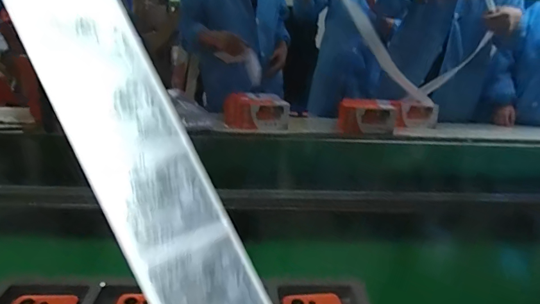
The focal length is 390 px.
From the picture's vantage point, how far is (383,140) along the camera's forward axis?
4.724 feet

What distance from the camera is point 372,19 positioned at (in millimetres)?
1946

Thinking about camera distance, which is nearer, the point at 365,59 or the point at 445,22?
the point at 445,22

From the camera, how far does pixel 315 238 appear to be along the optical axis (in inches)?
73.85

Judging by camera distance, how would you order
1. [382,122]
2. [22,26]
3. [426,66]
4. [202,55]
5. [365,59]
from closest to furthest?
[22,26], [382,122], [426,66], [202,55], [365,59]

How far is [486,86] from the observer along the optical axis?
177.3cm

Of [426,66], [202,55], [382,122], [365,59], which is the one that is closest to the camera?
[382,122]

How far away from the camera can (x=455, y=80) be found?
1.569m

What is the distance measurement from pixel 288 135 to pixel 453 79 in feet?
2.301

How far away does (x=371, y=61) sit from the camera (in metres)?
1.959

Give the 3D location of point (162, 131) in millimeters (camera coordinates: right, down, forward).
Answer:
(-43, -8, 156)

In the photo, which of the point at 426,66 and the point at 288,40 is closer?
the point at 426,66

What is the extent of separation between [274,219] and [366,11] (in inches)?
43.52

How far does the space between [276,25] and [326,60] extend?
15.91 inches

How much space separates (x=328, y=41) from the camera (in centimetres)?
203.8

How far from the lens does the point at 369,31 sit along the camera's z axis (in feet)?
5.053

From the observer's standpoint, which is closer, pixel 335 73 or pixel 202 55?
pixel 202 55

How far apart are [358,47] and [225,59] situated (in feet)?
2.341

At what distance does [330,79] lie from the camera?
2090mm

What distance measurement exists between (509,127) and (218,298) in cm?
192.7

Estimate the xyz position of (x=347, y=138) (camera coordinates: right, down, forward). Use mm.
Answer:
(288, -49, 1444)

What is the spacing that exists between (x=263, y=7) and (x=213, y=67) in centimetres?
37.2

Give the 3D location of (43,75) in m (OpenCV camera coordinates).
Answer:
(-0.082, -0.028, 0.141)
